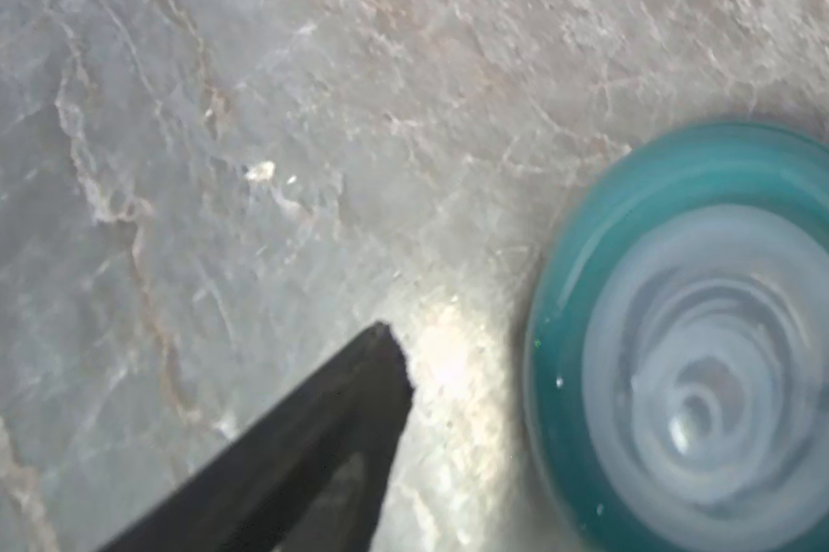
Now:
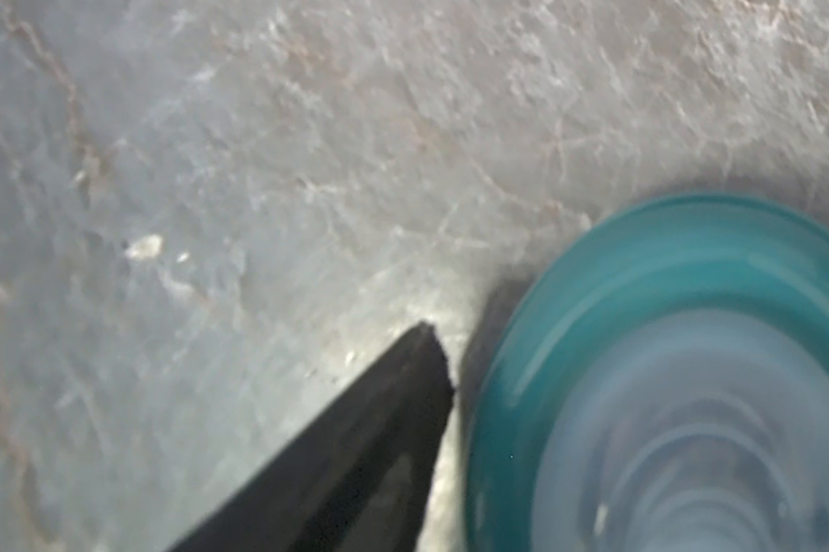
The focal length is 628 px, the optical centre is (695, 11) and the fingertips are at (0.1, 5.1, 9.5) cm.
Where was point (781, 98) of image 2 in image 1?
[801, 44]
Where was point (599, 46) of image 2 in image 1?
[639, 0]
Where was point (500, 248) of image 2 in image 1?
[554, 173]
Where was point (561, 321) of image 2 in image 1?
[606, 217]
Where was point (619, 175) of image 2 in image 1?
[657, 111]
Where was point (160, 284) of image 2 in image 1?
[274, 202]
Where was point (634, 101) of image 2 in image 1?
[670, 47]
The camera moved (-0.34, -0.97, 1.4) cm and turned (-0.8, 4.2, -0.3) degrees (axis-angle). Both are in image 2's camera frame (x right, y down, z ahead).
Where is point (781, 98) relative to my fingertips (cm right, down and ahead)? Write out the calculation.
In image 1: (801, 44)
Lens distortion: small
Corrected for the turn = (801, 44) rotated by (0.8, -4.2, 0.3) degrees = (754, 35)
Shift in y = 35 - 98 = -63 px
Pixels from centre = 35 - 11 = 24 px
Depth = (focal length * move down - pixels from centre * move ahead) / shift = (628 * (-0.97) - 24 * 1.4) / (-63) = (-609.16 - 33.6) / (-63) = -642.76 / (-63) = 10.2 cm
Right of the camera = (x - centre x) * depth / focal length = (781 - 695) * 10.2 / 628 = 1.4 cm
Down from the camera = (y - centre y) * depth / focal length = (98 - 11) * 10.2 / 628 = 1.4 cm
Offset = (right, down, depth) - fingertips = (1.4, 1.4, 10.2) - (0.1, 5.1, 9.5) = (1.3, -3.7, 0.7) cm
Between the fingers? no
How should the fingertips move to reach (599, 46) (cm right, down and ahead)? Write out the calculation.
In image 1: (639, 0)
Lens distortion: small
Corrected for the turn = (639, 0) rotated by (0.8, -4.2, 0.3) degrees = (592, -9)
Shift in y = -9 - 46 = -55 px
Pixels from centre = -9 - 11 = -20 px
Depth = (focal length * move down - pixels from centre * move ahead) / shift = (628 * (-0.97) - (-20) * 1.4) / (-55) = (-609.16 - (-28)) / (-55) = -581.16 / (-55) = 10.6 cm
Right of the camera = (x - centre x) * depth / focal length = (599 - 695) * 10.6 / 628 = -1.6 cm
Down from the camera = (y - centre y) * depth / focal length = (46 - 11) * 10.6 / 628 = 0.6 cm
Offset = (right, down, depth) - fingertips = (-1.6, 0.6, 10.6) - (0.1, 5.1, 9.5) = (-1.7, -4.5, 1.1) cm
Between the fingers? no
